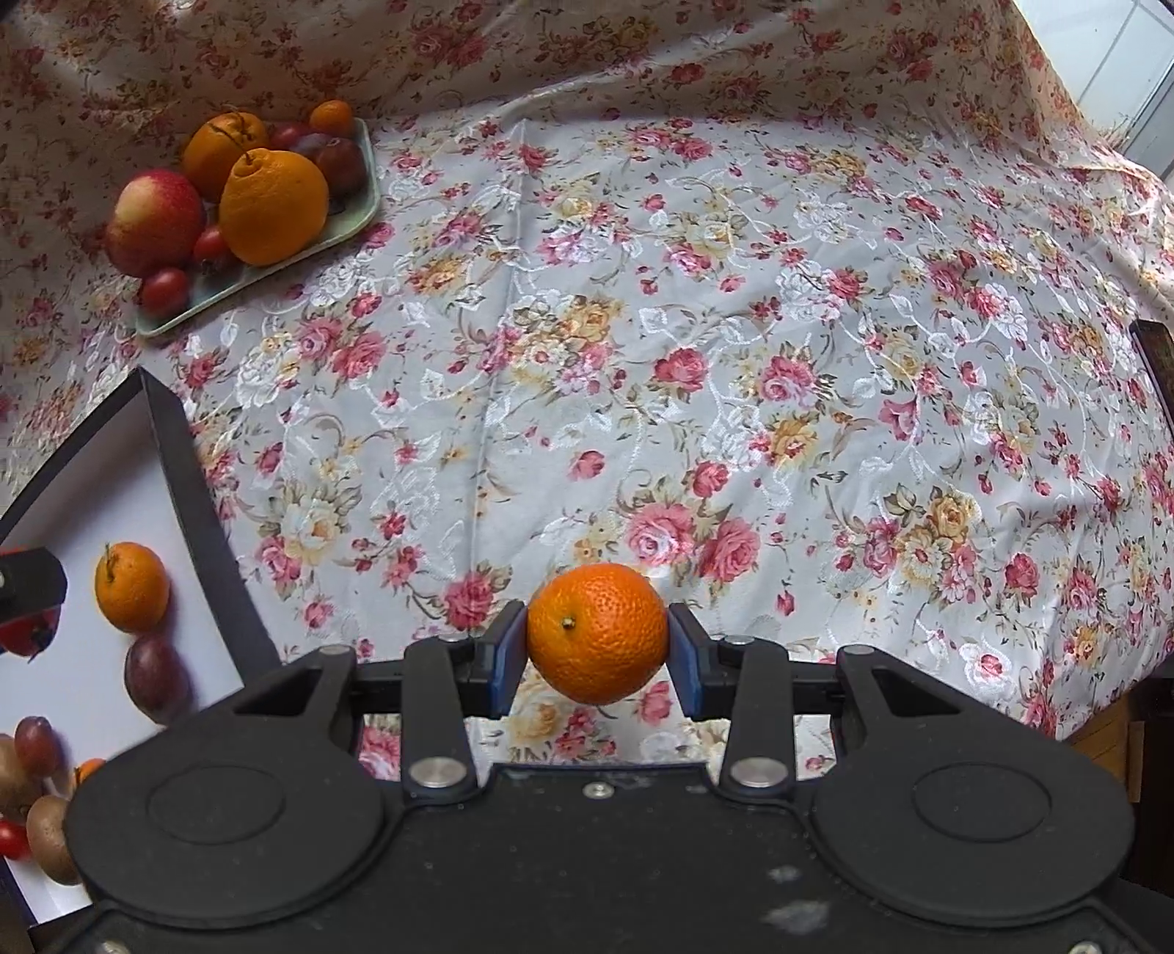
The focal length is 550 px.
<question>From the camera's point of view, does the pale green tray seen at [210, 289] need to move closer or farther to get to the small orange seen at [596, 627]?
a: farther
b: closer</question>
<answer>b</answer>
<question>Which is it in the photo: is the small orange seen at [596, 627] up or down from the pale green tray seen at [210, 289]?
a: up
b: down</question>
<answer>b</answer>
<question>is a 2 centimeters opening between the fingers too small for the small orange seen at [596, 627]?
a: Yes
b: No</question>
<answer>a</answer>
